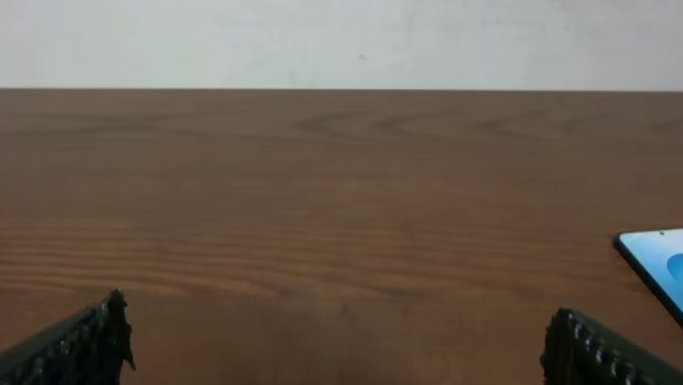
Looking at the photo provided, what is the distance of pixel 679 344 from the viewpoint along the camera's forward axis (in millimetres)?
295

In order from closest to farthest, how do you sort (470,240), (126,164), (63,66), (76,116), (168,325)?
(168,325)
(470,240)
(126,164)
(76,116)
(63,66)

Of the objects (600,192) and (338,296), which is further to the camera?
(600,192)

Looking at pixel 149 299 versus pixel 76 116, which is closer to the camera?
pixel 149 299

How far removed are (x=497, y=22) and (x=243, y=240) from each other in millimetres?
410

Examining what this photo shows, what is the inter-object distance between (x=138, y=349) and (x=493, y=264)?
0.805ft

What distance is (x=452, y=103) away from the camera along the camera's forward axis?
1.901ft

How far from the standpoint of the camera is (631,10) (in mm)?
559

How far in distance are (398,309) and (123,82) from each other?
0.478 meters

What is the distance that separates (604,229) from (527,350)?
0.151 m

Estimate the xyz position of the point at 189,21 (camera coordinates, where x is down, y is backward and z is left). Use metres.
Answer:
(-0.205, -0.557, 0.183)

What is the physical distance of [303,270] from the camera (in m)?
0.344

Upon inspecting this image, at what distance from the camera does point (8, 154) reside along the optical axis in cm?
46.9

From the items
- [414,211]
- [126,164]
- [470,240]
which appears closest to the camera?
[470,240]

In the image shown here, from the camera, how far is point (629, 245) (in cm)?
35.9

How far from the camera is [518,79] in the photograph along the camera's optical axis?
608 millimetres

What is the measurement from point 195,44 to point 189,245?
0.311m

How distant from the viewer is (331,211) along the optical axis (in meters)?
0.401

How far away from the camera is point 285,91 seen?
0.600 meters

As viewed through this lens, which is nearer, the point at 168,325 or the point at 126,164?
the point at 168,325

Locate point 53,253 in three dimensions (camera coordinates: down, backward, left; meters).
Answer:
(0.046, -0.354, 0.215)

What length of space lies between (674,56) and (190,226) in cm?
61.9

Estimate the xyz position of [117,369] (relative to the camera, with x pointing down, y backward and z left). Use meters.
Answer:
(0.036, -0.098, 0.046)
